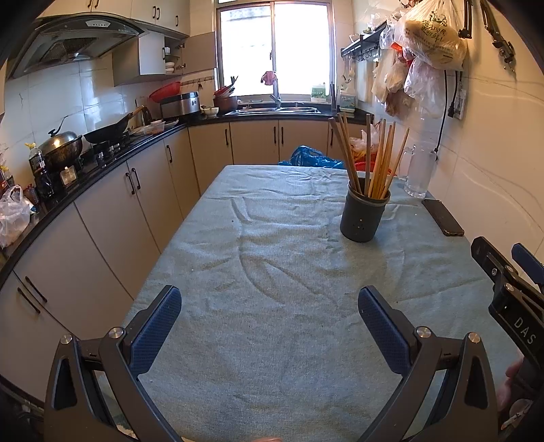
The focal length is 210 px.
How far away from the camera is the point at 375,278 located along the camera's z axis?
0.304 m

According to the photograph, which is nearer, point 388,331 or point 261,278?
point 388,331

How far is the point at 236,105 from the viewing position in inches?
66.17

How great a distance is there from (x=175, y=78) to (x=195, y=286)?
7.335ft

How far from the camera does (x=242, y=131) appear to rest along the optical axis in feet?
4.746

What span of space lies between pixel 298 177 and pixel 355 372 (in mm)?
524

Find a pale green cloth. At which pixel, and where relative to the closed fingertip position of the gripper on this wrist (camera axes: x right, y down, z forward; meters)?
(272, 272), offset (0.003, 0.037, 0.193)

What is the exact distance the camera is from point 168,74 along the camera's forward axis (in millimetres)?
1363

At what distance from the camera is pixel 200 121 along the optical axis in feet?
4.668

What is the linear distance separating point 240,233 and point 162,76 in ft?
6.237

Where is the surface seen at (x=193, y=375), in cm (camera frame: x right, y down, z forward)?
(-9.0, 17.6, 18.8)

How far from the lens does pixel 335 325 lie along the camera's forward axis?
0.246 m

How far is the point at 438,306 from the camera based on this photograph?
9.50 inches

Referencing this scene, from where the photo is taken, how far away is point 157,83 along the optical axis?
4.979 feet

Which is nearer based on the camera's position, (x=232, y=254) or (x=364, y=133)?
(x=232, y=254)

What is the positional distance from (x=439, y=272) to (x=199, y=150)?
171.3cm

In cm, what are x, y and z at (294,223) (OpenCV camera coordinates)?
(4.9, -0.6, 42.6)
